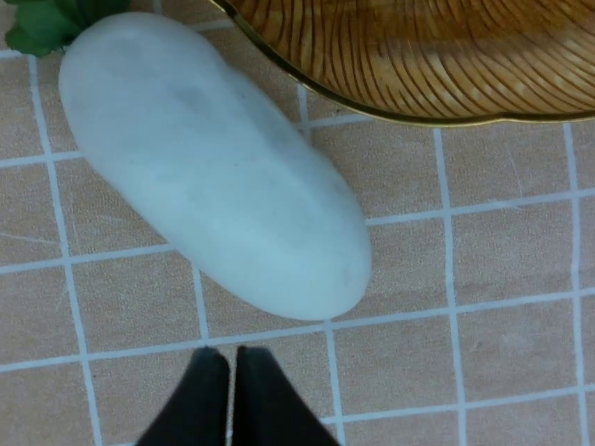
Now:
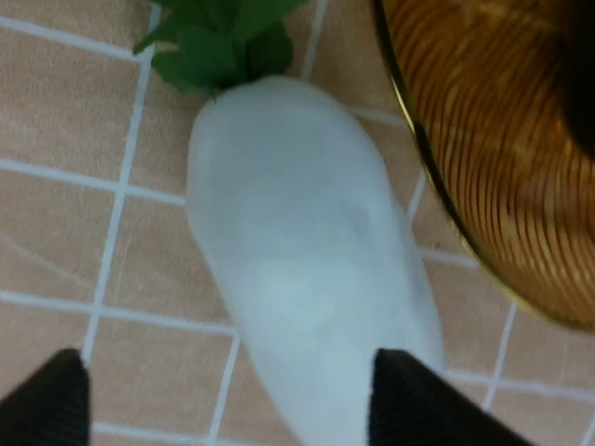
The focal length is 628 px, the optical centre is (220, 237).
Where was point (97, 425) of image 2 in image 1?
[103, 354]
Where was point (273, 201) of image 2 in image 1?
[114, 109]
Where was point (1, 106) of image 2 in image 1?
out of view
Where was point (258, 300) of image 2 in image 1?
[139, 194]
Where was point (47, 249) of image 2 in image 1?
[11, 224]
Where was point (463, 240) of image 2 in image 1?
[311, 86]
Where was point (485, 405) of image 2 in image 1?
[447, 237]
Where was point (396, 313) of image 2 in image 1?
[256, 166]
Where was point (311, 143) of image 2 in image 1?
[130, 52]
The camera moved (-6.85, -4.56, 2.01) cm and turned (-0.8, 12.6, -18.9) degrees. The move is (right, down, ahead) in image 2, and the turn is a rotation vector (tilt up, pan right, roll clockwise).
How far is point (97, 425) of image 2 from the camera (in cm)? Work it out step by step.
In image 1: (103, 354)
Lens distortion: small
Corrected for the turn = (103, 354) rotated by (0.8, -12.6, 18.9) degrees = (-79, 282)
Shift in x = -79 - 97 = -176 px
Pixels from centre = -79 - 220 = -299 px
Depth = (focal length * move right - pixels from centre * move ahead) / shift = (628 * (-6.85) - (-299) * 2.01) / (-176) = (-4301.8 - (-600.99)) / (-176) = -3700.81 / (-176) = 21.0 cm
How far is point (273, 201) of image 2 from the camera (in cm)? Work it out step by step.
In image 1: (114, 109)
Lens distortion: small
Corrected for the turn = (114, 109) rotated by (0.8, -12.6, 18.9) degrees = (19, 40)
Shift in x = 19 - 273 = -254 px
Pixels from centre = 19 - 220 = -201 px
Depth = (focal length * move right - pixels from centre * move ahead) / shift = (628 * (-6.85) - (-201) * 2.01) / (-254) = (-4301.8 - (-404.01)) / (-254) = -3897.79 / (-254) = 15.3 cm
